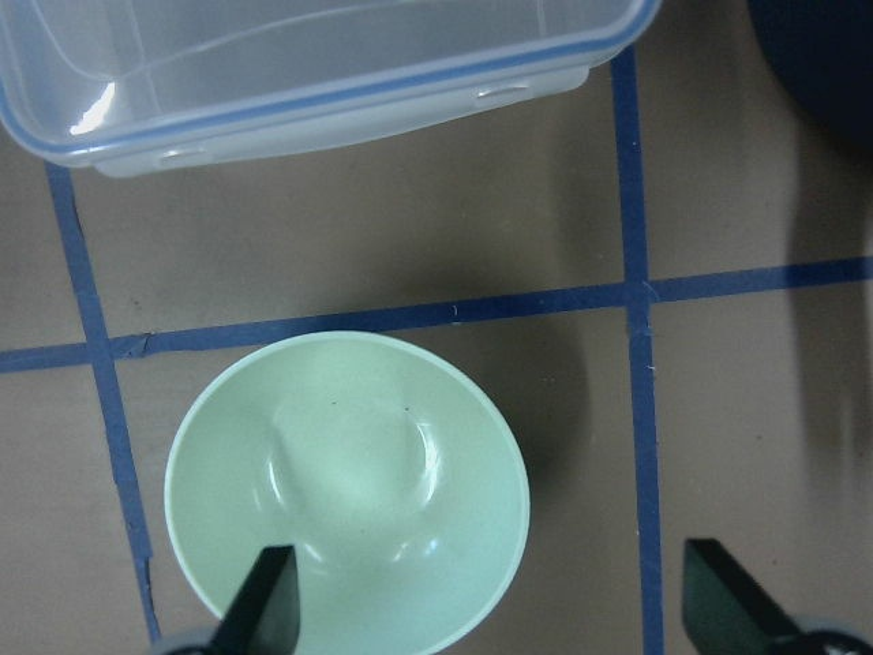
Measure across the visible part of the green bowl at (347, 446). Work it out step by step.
Real size ≈ 13.4 cm
Edges: (165, 493), (528, 493)
Size in the image = 528 - 165 = 363 px
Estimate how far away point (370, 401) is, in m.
0.280
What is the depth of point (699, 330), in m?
0.276
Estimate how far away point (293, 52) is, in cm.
24.6
